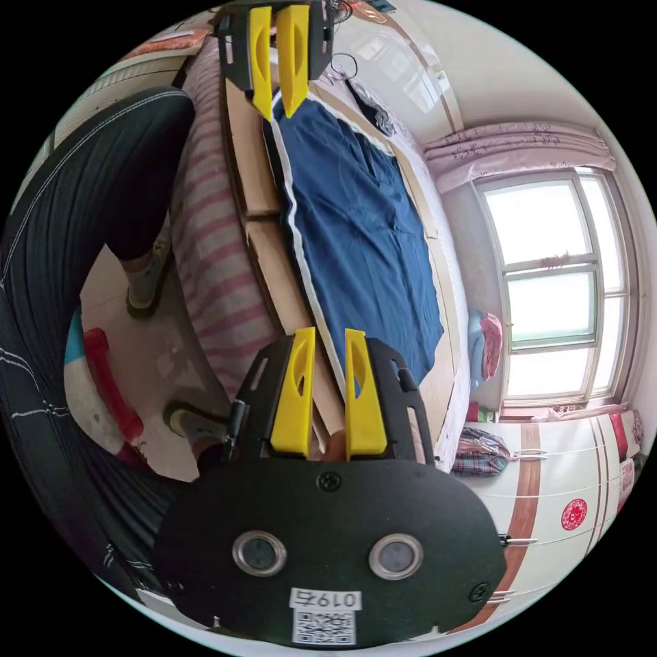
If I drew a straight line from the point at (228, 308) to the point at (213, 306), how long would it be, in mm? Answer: The estimated distance from the point at (213, 306) to the point at (228, 308) is 29 mm.
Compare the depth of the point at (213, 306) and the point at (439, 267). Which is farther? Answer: Between the point at (213, 306) and the point at (439, 267), the greater distance from the camera belongs to the point at (439, 267).
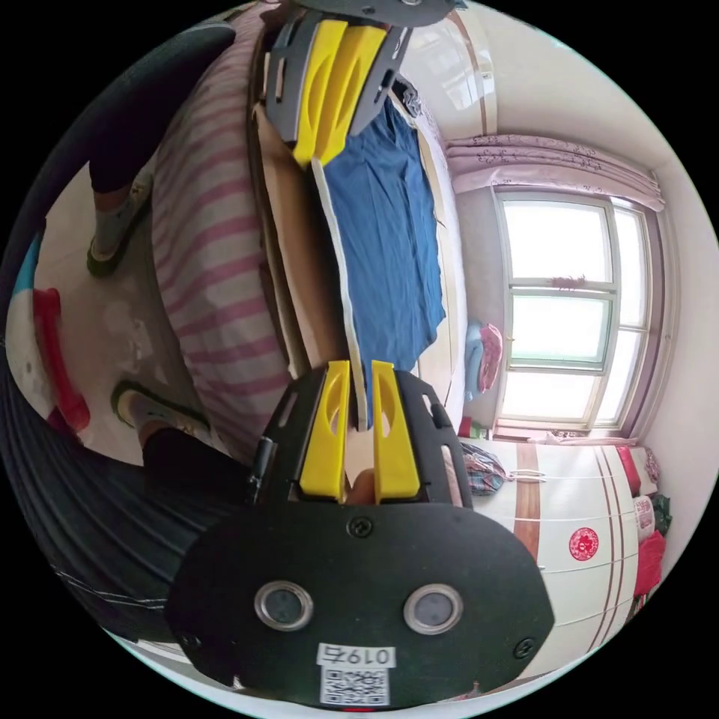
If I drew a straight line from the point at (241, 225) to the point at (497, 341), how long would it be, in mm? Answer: The estimated distance from the point at (497, 341) to the point at (241, 225) is 2570 mm.
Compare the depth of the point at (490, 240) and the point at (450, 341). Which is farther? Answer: Between the point at (490, 240) and the point at (450, 341), the greater distance from the camera belongs to the point at (490, 240).
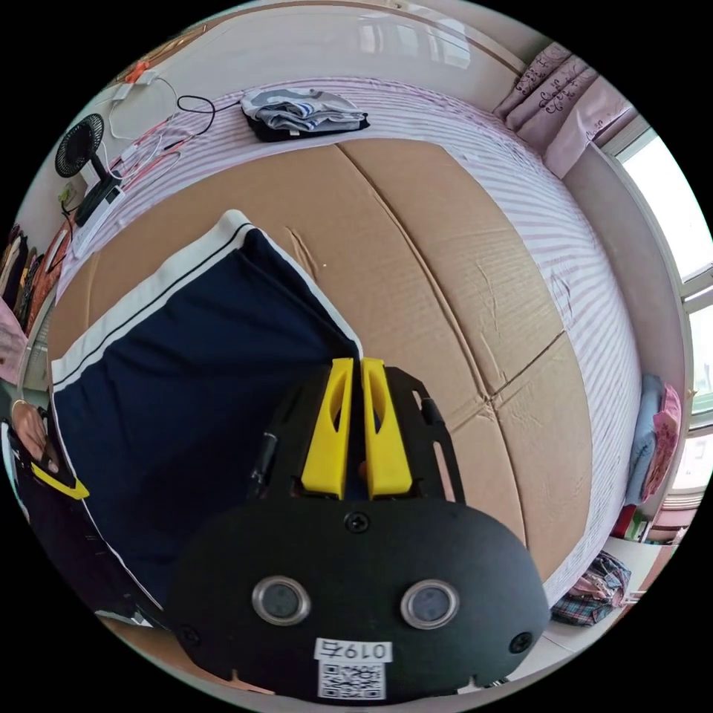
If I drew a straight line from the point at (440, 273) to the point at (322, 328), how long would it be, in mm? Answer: The estimated distance from the point at (322, 328) to the point at (440, 273) is 213 mm.
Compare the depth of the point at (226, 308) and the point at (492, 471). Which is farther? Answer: Between the point at (226, 308) and the point at (492, 471), the greater distance from the camera belongs to the point at (492, 471).
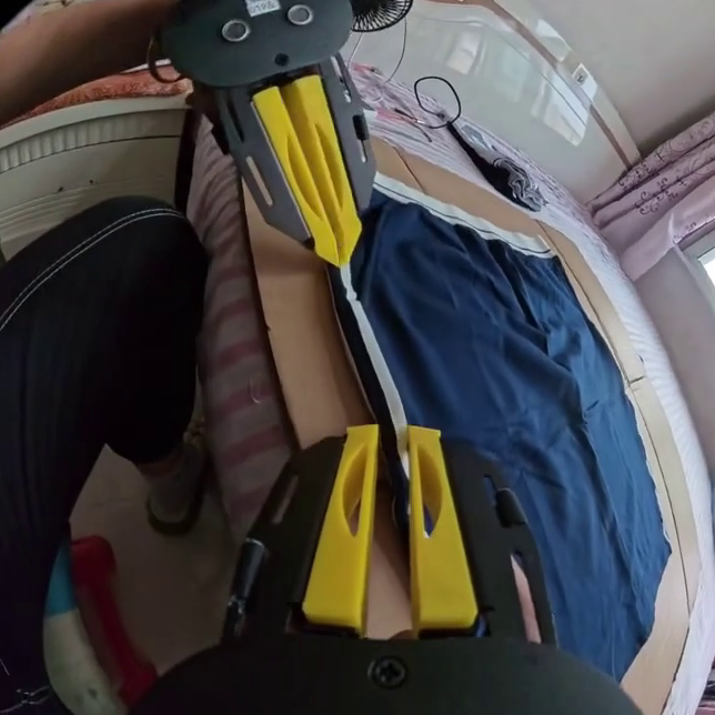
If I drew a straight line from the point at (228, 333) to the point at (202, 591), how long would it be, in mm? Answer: The estimated distance from the point at (202, 591) to the point at (228, 333) is 849 mm.
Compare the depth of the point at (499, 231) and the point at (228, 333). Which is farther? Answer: Between the point at (499, 231) and the point at (228, 333), the greater distance from the camera belongs to the point at (499, 231).
